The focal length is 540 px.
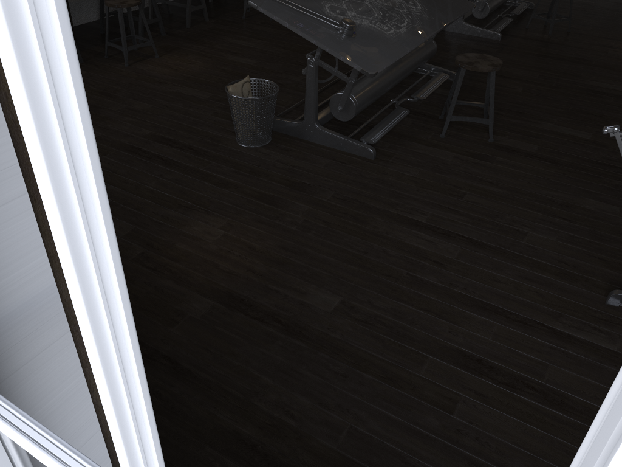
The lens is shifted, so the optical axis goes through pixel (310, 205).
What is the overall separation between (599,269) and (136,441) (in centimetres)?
273

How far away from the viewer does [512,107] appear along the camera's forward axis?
4310 millimetres

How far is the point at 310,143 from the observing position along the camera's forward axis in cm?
368

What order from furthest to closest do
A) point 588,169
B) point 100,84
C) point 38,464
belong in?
point 100,84 → point 588,169 → point 38,464

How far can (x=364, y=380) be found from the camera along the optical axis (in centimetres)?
205

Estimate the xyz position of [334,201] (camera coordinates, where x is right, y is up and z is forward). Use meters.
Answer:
(0.14, 0.02, 3.08)

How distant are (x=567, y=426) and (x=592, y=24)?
20.0 feet

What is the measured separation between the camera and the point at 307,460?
178cm

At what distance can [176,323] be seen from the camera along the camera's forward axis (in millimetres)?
2271

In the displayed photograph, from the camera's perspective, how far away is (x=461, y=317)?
2.34 m

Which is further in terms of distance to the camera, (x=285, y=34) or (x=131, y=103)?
(x=285, y=34)

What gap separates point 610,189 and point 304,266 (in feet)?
6.64

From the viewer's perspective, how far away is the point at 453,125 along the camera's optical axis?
400 centimetres

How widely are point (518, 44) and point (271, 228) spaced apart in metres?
4.24

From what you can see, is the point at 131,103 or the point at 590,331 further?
the point at 131,103

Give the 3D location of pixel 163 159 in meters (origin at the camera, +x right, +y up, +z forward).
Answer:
(-0.94, 0.30, 3.45)

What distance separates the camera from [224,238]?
2766 millimetres

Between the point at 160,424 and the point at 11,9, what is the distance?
1892mm

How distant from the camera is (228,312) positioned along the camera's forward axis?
2.33 m

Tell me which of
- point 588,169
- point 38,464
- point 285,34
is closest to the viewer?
point 38,464

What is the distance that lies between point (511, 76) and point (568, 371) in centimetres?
347

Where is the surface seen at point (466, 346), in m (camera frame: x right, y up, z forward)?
(0.64, -0.58, 2.21)
